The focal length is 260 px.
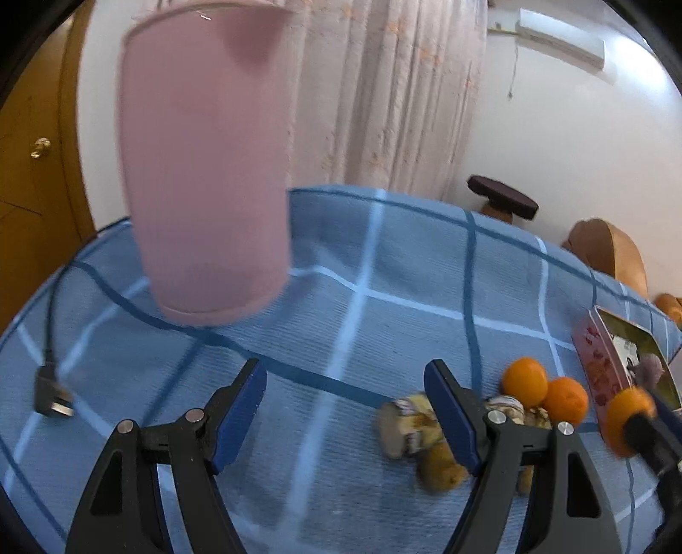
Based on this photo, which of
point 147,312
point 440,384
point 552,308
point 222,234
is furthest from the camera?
point 552,308

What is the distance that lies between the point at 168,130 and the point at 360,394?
0.191 metres

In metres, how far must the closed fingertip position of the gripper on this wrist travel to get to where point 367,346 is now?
0.057

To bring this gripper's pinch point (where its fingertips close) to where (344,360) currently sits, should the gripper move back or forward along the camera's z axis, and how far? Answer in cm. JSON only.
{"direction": "forward", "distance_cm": 4.1}

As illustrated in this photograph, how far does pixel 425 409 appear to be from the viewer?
12.1 cm

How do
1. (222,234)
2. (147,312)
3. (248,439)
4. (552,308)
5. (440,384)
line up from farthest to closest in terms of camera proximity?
(552,308) → (147,312) → (222,234) → (248,439) → (440,384)

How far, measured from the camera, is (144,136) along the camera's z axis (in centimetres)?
9.3

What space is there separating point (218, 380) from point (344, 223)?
0.186 metres

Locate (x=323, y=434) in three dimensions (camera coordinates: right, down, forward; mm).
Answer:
(-11, 79, 133)

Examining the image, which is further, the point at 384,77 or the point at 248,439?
the point at 384,77

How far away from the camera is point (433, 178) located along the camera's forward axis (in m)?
1.844

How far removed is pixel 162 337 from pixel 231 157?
13.9cm

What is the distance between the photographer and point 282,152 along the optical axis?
162 millimetres

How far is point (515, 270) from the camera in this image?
0.242 metres

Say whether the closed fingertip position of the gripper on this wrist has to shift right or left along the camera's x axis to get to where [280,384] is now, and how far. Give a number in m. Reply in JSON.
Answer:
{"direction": "left", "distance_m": 0.039}

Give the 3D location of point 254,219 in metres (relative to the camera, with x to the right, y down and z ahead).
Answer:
(-0.059, -0.049, 0.162)

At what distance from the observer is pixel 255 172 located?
14.3 cm

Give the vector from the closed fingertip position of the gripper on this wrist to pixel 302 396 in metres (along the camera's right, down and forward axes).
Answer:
(-0.024, 0.028, 0.018)

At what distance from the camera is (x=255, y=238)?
17.0 cm

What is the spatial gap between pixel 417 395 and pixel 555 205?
258.7 centimetres

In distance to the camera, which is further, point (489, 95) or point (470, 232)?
point (489, 95)

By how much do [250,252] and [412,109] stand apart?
1529 mm

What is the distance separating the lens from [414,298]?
235 mm

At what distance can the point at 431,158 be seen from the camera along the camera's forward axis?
1674mm

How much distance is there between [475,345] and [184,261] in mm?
231

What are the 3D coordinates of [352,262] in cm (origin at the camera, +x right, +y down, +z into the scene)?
(0.9, -3.0, 25.5)
